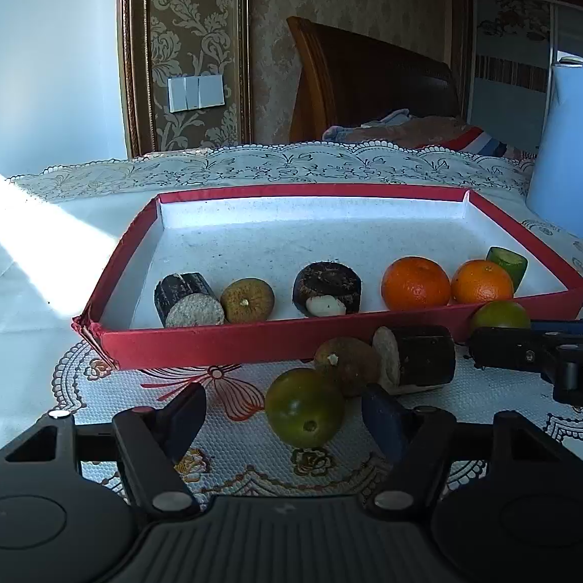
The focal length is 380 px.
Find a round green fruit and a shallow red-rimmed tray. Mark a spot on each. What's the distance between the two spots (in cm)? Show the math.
Round green fruit: pixel (303, 404), depth: about 13.4 cm
Shallow red-rimmed tray: pixel (261, 231), depth: about 32.1 cm
Gap in the image plane: about 10.0 cm
Depth gap = 32.1 - 13.4 = 18.7 cm
Straight-line distance = sqrt(gap in the image plane^2 + depth gap^2) = sqrt(10.0^2 + 18.7^2) = 21.2 cm
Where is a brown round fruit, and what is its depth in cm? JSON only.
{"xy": [247, 302], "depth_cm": 20.2}
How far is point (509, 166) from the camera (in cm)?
60.7
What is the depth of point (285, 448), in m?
0.15
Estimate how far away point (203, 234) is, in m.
0.32
